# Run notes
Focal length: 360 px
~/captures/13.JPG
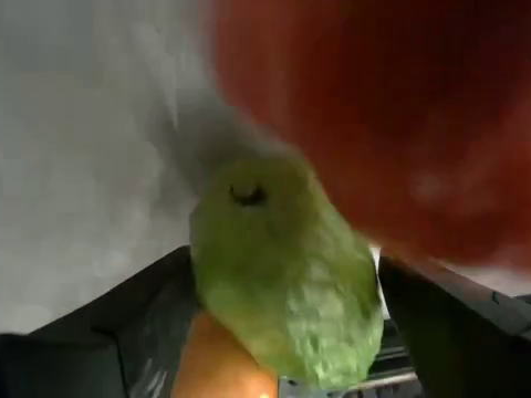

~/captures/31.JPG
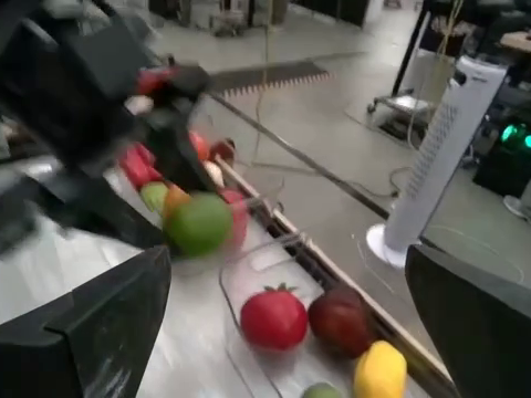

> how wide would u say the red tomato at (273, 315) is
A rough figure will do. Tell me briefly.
About 7 cm, judging by the image.
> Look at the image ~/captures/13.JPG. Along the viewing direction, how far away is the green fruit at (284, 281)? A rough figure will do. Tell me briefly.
Approximately 9 cm.
